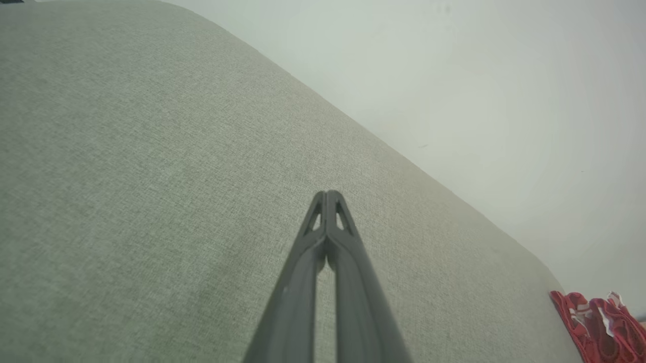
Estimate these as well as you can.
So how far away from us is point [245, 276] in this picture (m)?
Depth: 0.161 m.
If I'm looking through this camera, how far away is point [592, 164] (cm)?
Roughly 61.2 cm from the viewpoint.
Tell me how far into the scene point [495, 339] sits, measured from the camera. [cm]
Maybe 25.9 cm.
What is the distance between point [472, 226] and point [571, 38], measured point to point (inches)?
They're about 17.9 in apart.
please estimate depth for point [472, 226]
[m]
0.423 m.
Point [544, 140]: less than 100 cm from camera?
Yes.
